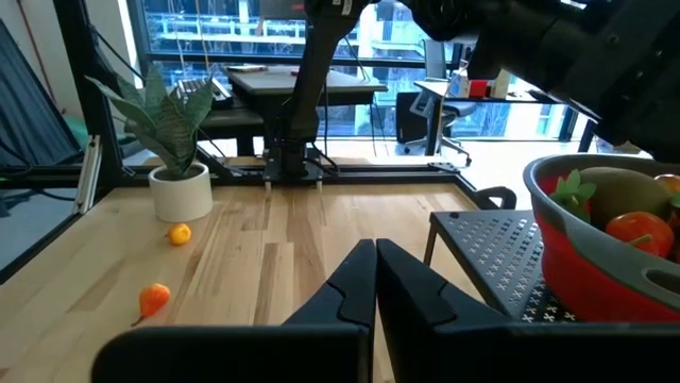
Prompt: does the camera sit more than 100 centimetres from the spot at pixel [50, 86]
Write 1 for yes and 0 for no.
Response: 1

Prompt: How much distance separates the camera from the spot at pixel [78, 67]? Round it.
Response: 58 centimetres from the camera.

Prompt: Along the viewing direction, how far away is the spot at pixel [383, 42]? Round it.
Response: 342 centimetres.

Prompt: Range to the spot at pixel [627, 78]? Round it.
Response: Looks like 16 centimetres.

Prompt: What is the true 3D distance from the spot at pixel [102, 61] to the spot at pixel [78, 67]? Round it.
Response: Just about 4 centimetres.

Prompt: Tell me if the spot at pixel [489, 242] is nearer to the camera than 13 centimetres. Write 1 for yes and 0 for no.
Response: 0

